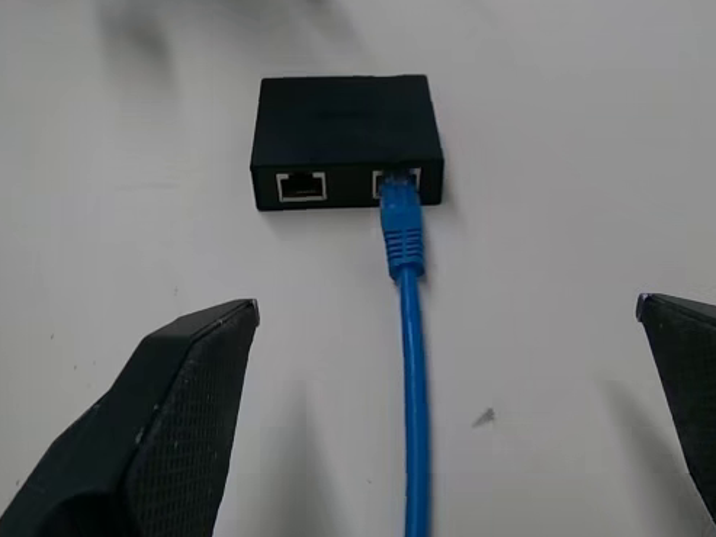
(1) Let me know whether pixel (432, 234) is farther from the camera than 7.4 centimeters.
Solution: Yes.
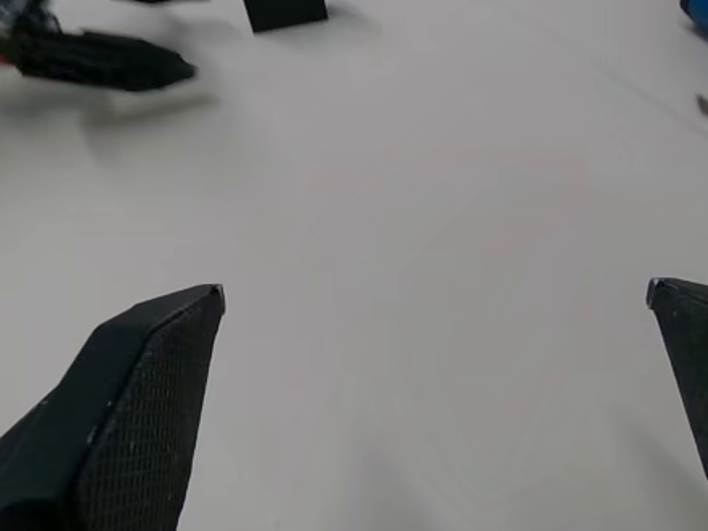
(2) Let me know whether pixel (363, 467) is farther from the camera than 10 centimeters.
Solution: Yes.
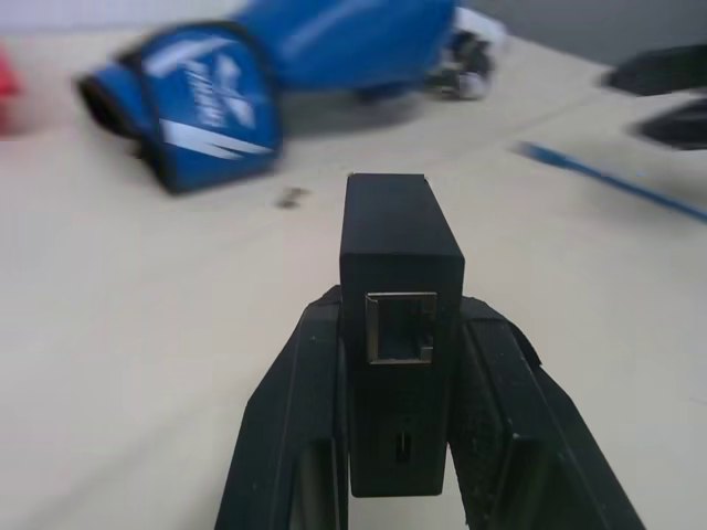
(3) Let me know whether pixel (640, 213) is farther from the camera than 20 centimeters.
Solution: Yes.
